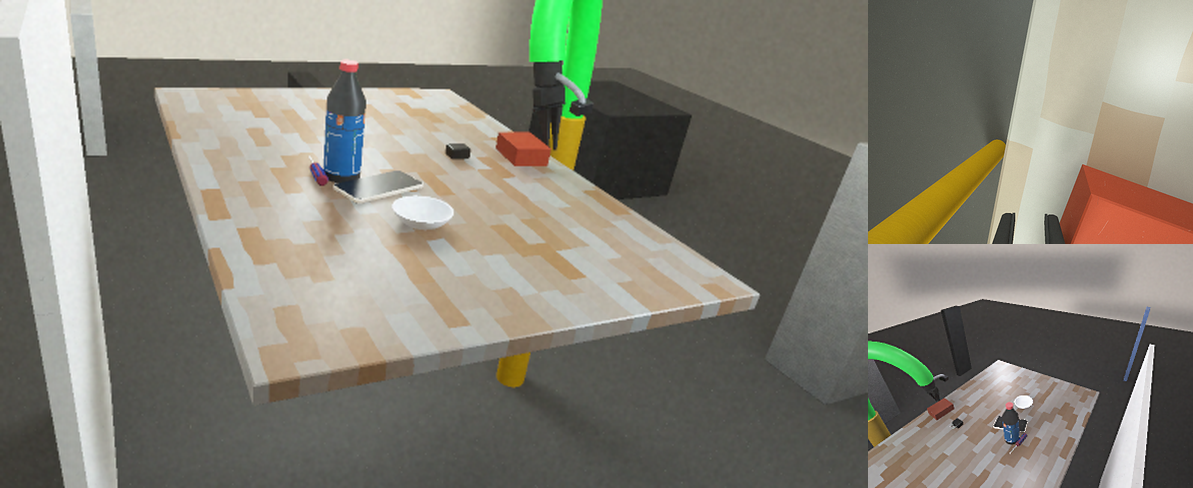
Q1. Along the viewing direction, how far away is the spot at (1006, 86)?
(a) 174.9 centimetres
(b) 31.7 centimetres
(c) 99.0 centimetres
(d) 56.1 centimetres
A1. c

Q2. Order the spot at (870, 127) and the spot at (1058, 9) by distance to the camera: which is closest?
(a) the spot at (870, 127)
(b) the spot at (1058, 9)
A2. b

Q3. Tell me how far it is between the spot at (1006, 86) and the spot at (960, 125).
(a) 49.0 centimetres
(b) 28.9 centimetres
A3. b

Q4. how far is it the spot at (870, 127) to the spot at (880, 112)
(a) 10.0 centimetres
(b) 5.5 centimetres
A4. a

